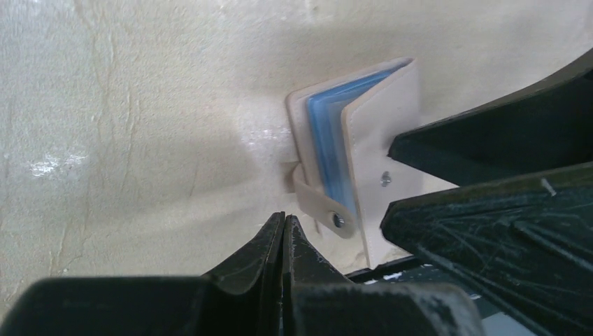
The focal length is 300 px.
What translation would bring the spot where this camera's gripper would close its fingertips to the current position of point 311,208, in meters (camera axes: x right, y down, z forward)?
(0.014, -0.003, 0.024)

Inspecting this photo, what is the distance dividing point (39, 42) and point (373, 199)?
16.0cm

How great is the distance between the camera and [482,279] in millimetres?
83

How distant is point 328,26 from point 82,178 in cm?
14.2

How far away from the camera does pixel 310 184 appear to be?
0.617 ft

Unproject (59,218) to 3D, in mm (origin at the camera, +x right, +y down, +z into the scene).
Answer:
(-116, 23, 143)

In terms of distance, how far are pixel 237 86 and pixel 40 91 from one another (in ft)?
0.27

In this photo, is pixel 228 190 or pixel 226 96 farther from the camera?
pixel 228 190

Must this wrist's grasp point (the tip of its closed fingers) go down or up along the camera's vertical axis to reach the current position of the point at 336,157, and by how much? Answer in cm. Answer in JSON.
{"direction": "up", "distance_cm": 3.3}

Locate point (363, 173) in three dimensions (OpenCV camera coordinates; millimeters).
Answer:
(31, 2, 150)

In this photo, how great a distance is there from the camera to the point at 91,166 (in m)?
0.14

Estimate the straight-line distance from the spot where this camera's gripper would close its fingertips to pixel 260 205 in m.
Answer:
0.04

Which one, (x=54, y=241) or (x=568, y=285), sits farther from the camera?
(x=54, y=241)

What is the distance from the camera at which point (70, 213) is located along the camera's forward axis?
144mm

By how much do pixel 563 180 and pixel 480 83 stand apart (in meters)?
0.17

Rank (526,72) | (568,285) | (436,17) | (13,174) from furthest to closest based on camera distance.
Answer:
(526,72)
(436,17)
(13,174)
(568,285)

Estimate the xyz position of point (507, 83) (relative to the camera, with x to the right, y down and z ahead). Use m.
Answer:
(0.156, -0.066, 0.224)

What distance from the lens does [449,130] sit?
14.1 centimetres

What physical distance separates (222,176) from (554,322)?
0.15 m

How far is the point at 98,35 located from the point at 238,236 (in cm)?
12.4

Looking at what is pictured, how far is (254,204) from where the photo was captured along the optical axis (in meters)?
0.18

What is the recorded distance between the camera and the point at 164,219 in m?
0.16

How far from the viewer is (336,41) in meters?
0.16

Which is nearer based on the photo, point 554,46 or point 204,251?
point 204,251

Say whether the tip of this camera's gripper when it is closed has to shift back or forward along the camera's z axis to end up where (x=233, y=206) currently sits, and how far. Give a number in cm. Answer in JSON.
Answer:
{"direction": "forward", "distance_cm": 2.9}

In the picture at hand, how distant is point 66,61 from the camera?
0.12m

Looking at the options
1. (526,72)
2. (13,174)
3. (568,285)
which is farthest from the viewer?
(526,72)
